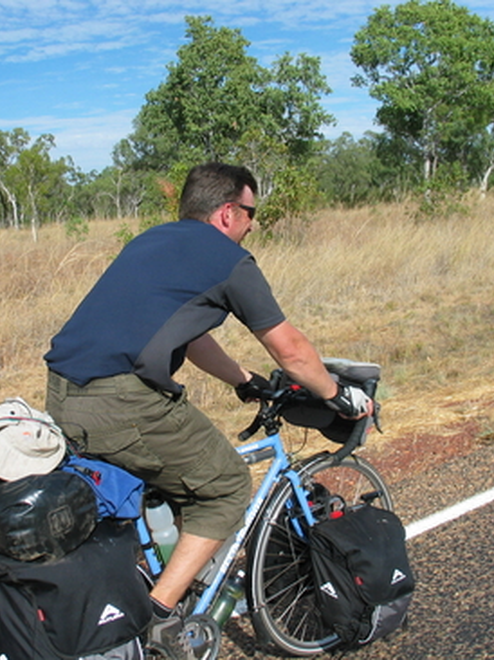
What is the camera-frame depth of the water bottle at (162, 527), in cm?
275.0
